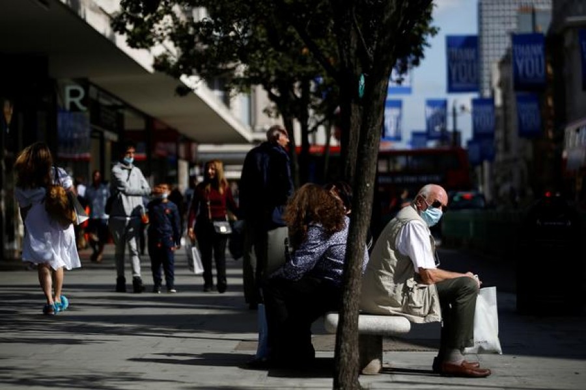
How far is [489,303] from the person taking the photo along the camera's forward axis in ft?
27.8

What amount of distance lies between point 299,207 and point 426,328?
10.8ft

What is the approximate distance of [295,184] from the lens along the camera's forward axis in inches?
1045

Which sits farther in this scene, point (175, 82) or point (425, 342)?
point (175, 82)

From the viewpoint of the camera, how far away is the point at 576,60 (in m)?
75.5

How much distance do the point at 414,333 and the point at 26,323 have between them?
11.9 ft

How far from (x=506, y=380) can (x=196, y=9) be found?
32.4 m

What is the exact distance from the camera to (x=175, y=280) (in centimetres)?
1889

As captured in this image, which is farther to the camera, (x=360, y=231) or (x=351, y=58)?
(x=351, y=58)

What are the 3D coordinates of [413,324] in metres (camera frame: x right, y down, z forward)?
(1.14, 1.23, 11.88)

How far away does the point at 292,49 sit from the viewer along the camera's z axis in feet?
78.7

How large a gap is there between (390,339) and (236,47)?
10.2m

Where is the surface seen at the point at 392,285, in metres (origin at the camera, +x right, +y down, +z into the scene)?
(0.65, 0.59, 8.09)

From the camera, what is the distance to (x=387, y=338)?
10430 millimetres

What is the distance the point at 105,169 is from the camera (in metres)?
35.0

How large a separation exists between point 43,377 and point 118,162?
7.96 metres

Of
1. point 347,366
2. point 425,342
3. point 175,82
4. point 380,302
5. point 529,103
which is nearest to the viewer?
point 347,366

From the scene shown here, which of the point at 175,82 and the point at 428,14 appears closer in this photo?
the point at 428,14

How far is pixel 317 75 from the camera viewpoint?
2545 centimetres

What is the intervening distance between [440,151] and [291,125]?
3144cm

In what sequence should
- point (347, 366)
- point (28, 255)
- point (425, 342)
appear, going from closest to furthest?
point (347, 366), point (425, 342), point (28, 255)

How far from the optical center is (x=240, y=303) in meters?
14.2

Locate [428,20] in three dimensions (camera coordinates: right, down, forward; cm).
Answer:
(222, -286, 2050)
